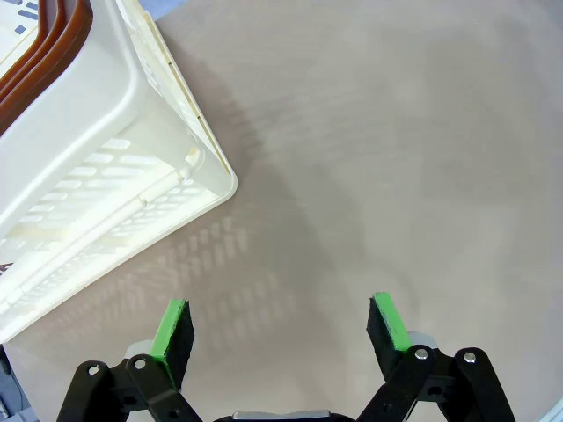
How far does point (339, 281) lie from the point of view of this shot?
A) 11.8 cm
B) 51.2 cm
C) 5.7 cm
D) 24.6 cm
D
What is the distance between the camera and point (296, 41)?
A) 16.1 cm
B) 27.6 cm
B
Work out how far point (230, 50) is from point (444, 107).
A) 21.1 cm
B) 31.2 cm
A
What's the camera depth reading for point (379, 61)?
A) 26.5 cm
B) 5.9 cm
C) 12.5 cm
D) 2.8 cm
A
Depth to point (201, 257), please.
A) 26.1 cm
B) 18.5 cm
A
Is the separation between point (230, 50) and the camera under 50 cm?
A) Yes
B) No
A
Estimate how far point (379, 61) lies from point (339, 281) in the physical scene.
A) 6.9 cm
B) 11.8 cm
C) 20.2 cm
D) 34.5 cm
C
